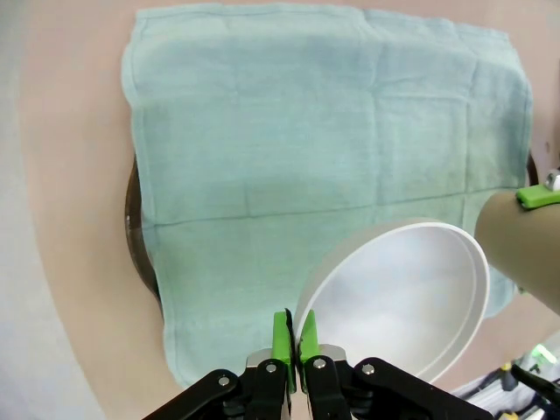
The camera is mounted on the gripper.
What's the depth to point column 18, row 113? approximately 18.8 cm
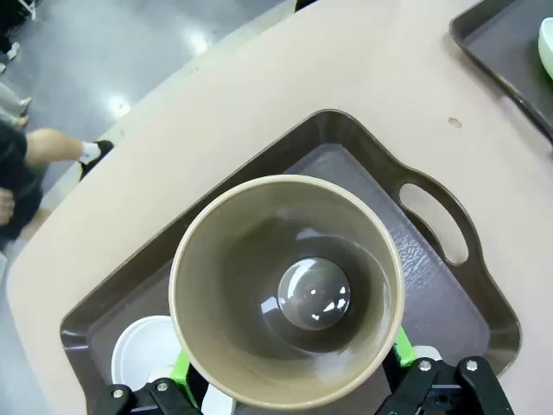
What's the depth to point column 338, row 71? approximately 31.4 cm
